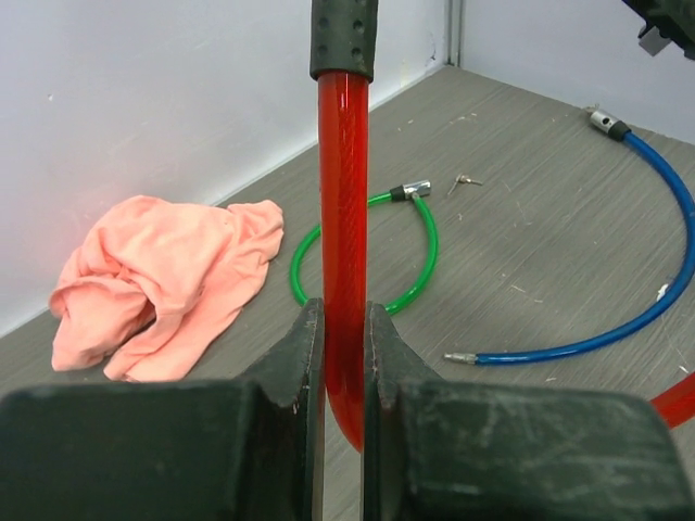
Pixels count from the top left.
### I need to know which is nearer the camera, the point at <464, 134> or the point at <359, 341>.
(1) the point at <359, 341> (2) the point at <464, 134>
1

### What's the distance from my viewpoint to the point at <301, 242>?
(1) 1039 millimeters (2) 593 millimeters
2

### Between the point at <255, 249> and the point at <540, 21>, how much farther out is the latter?
(1) 85 millimeters (2) 163 millimeters
2

### The point at <339, 332> is how far from the camera?
(1) 121 millimeters (2) 999 millimeters (3) 244 millimeters (4) 494 millimeters
1

